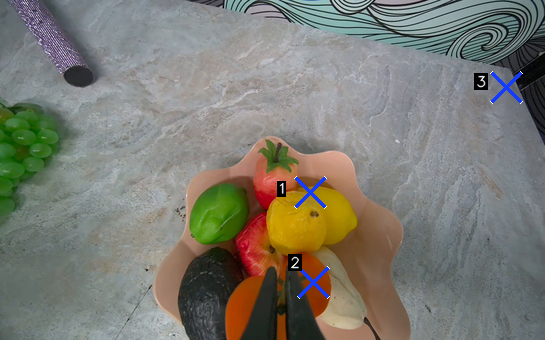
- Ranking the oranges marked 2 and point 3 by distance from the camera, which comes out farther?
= point 3
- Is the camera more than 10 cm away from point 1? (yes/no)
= yes
